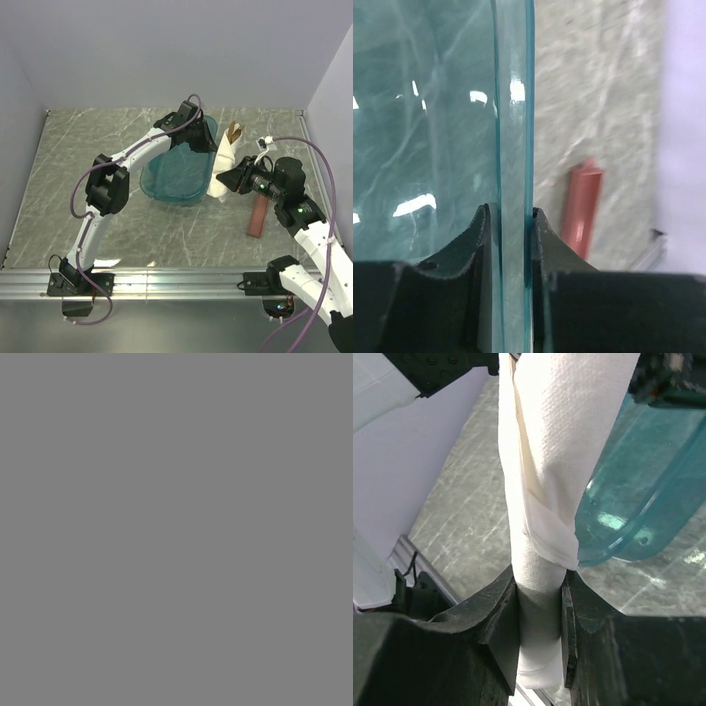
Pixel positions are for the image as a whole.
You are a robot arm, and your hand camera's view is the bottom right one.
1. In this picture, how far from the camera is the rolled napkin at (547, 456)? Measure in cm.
9.3 cm.
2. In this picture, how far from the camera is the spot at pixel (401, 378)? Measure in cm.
20.5 cm.
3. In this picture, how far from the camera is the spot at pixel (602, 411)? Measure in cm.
9.0 cm.
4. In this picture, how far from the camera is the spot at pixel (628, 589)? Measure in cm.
36.4 cm.
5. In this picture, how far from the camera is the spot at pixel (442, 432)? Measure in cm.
79.2 cm.
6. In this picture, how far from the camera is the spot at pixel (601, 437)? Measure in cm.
9.5 cm.
